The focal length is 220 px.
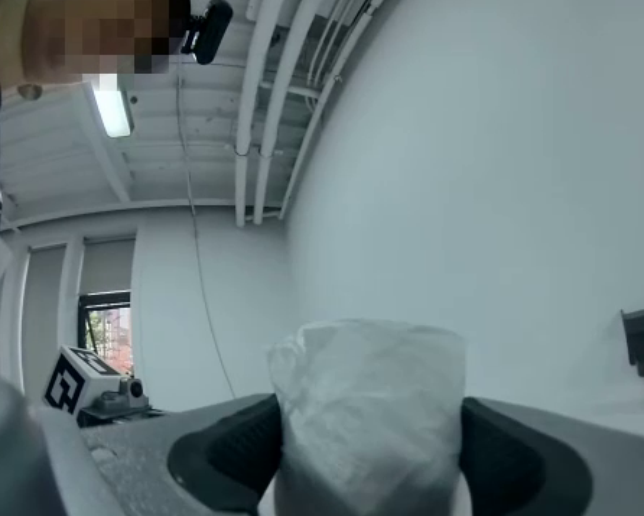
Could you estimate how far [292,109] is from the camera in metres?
1.64

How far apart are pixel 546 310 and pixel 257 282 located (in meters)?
2.11

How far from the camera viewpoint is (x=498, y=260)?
0.39 m

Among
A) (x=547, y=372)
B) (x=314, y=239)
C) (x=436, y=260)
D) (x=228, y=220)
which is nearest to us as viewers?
(x=547, y=372)

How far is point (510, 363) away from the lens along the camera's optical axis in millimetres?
328

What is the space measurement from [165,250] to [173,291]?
1.446ft

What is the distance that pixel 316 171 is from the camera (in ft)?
5.06

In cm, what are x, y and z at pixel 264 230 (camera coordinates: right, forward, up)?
(-61.5, 239.1, 30.0)

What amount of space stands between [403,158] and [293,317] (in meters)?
1.69

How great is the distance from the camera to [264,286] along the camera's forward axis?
6.886 feet

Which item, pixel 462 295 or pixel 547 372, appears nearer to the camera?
pixel 547 372

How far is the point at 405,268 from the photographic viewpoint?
68.3 cm

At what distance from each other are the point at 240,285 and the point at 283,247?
0.59 m

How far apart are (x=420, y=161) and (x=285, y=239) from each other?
6.283 feet

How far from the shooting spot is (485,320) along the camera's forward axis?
0.40 metres

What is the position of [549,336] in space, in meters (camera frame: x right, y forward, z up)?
(0.432, 0.261, -0.137)

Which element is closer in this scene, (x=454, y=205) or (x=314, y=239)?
(x=454, y=205)

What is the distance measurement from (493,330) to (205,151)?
2.33 meters

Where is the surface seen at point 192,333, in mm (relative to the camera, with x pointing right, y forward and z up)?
(-1145, 1743, -610)

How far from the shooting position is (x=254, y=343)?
5.993 feet

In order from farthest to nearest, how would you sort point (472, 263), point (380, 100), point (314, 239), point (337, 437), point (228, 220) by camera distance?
point (228, 220) → point (314, 239) → point (380, 100) → point (472, 263) → point (337, 437)

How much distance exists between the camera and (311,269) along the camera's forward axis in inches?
63.39

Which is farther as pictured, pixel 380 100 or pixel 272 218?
pixel 272 218
